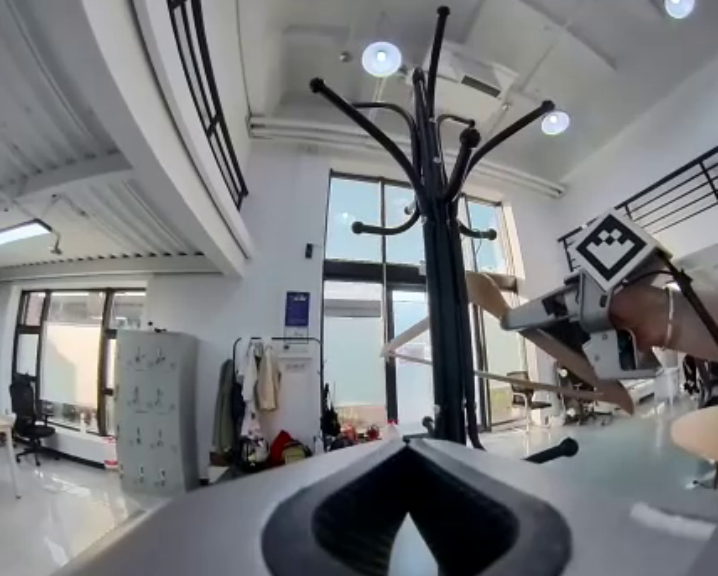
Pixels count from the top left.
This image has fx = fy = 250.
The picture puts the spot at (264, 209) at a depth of 3.57 meters.
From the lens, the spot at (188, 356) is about 2.64 meters away.
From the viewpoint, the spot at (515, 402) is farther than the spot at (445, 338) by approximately 3.08 meters.
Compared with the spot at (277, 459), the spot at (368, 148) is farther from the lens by 1.62 meters.
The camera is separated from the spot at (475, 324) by 3.83 meters.
